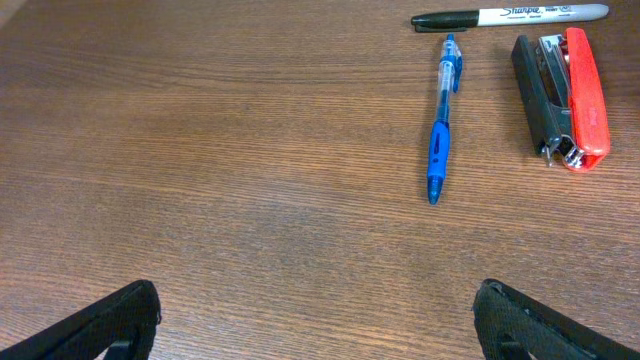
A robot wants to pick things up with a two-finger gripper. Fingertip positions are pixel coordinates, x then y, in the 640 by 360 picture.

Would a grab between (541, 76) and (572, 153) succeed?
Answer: No

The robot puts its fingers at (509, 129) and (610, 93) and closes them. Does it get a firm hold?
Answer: Yes

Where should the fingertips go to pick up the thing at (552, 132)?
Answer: [[505, 103], [610, 98]]

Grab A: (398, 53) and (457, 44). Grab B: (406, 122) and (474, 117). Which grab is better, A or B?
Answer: B

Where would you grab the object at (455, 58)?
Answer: [[418, 109], [465, 113]]

